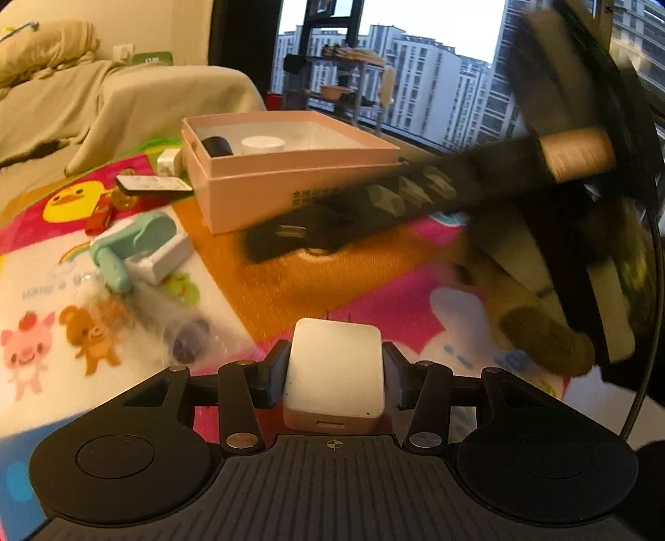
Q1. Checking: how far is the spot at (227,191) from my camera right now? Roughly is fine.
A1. About 234 mm

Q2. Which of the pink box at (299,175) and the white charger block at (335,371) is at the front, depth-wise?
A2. The white charger block

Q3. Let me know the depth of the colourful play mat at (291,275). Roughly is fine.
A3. About 226 mm

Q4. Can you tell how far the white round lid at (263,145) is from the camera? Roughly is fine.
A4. About 344 mm

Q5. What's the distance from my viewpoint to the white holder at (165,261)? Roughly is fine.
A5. About 198 mm

